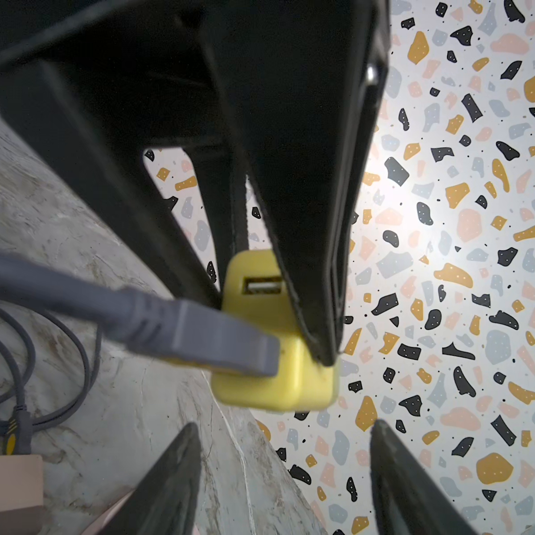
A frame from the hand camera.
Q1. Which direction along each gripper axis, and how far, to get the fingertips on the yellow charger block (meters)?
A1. It needs 0.003 metres right, 0.031 metres up and 0.011 metres back.

